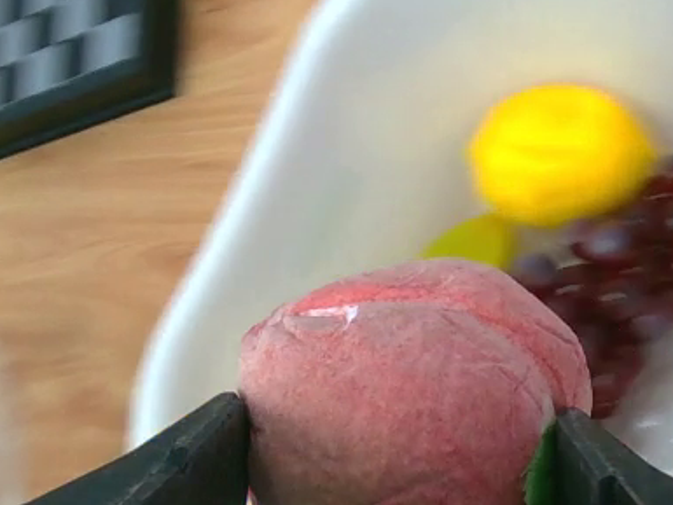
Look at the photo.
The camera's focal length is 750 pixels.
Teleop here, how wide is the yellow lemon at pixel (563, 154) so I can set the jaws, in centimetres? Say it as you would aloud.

eight centimetres

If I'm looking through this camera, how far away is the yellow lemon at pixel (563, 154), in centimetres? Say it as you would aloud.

thirty-four centimetres

